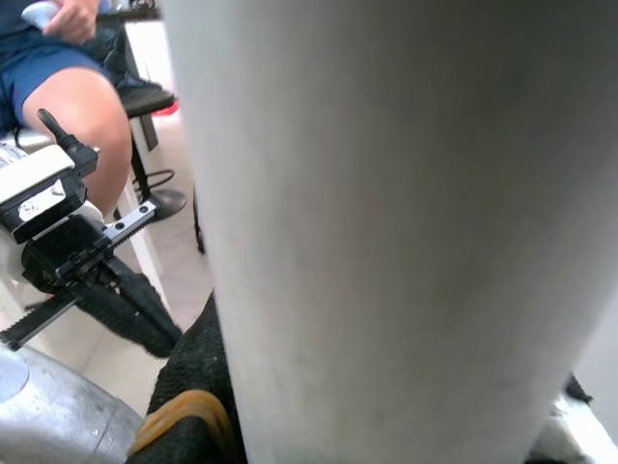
Estimate how far from the lens point (269, 208) is. (Unit: cm)
5.1 centimetres
Where along the depth axis is the leg at (406, 221), counting from the camera in cm?
4.8 centimetres
How much distance separates the camera from point (70, 267) in cm?
22.0 centimetres
